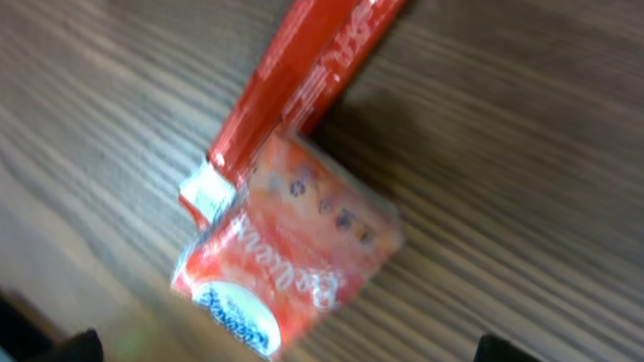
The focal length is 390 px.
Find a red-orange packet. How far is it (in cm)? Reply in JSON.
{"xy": [284, 259], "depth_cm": 12.2}
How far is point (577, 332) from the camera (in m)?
0.125
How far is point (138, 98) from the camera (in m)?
0.180
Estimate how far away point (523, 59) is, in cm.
11.2
